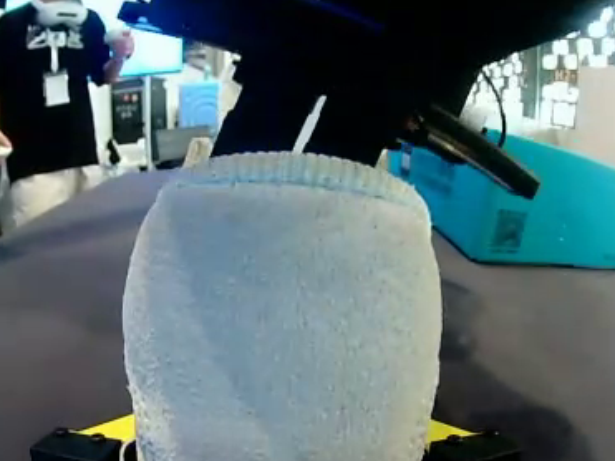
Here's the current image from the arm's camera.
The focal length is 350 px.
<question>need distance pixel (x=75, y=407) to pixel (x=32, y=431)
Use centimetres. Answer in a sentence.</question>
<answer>The distance separating pixel (x=75, y=407) and pixel (x=32, y=431) is roughly 2.9 cm.</answer>
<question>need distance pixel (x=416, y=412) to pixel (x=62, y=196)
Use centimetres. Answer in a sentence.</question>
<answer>The distance separating pixel (x=416, y=412) and pixel (x=62, y=196) is roughly 109.4 cm.</answer>
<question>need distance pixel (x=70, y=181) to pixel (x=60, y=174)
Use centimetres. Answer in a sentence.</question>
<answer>The distance separating pixel (x=70, y=181) and pixel (x=60, y=174) is roughly 4.0 cm.</answer>
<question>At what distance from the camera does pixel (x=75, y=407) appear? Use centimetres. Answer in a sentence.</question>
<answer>From the lens, pixel (x=75, y=407) is about 13.3 cm away.</answer>
